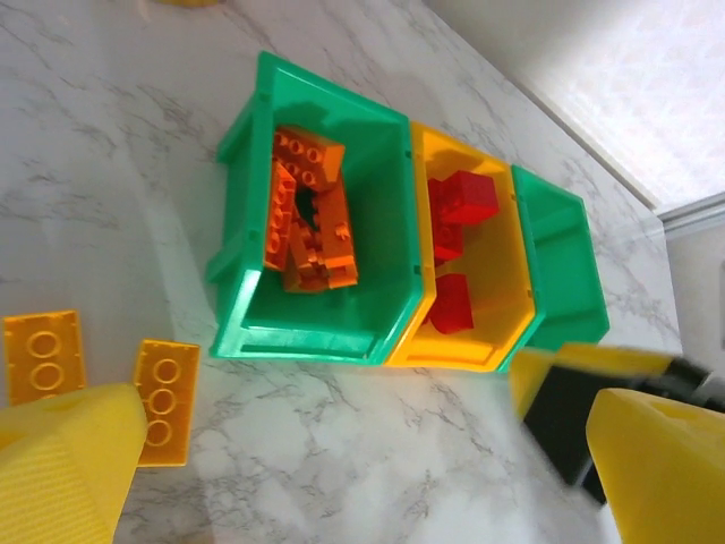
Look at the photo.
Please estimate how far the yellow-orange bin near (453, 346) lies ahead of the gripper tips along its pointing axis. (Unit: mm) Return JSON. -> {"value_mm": 201}
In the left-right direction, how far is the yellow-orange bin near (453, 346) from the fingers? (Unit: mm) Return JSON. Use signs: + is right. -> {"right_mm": 67}
